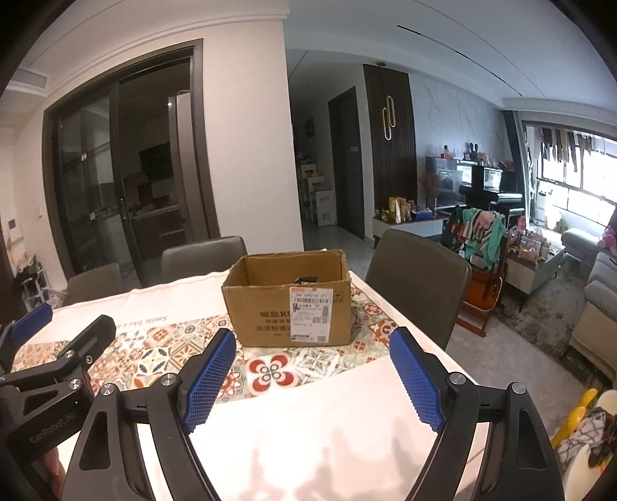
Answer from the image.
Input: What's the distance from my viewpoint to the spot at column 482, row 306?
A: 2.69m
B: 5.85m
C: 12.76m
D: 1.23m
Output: D
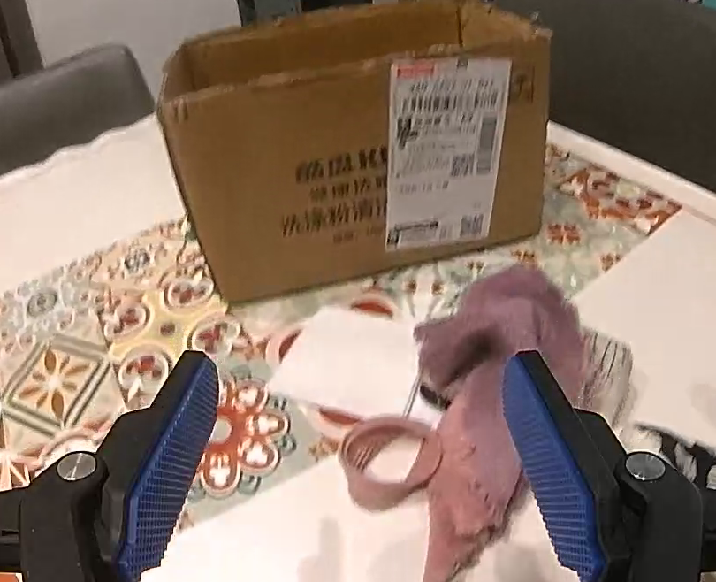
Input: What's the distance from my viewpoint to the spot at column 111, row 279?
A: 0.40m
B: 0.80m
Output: A
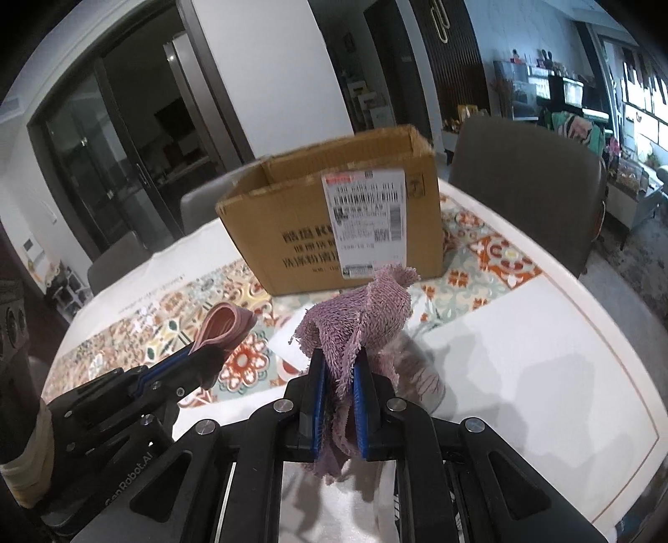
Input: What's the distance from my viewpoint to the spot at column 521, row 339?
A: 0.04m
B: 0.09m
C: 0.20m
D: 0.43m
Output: C
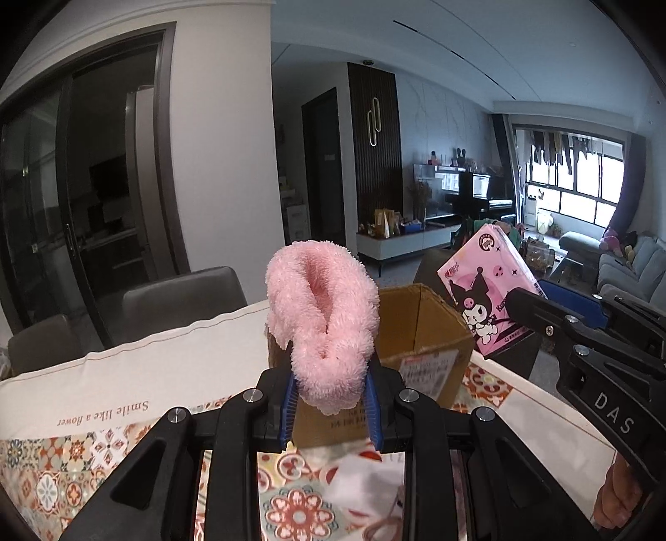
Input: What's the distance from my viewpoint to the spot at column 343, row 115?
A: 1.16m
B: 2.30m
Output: B
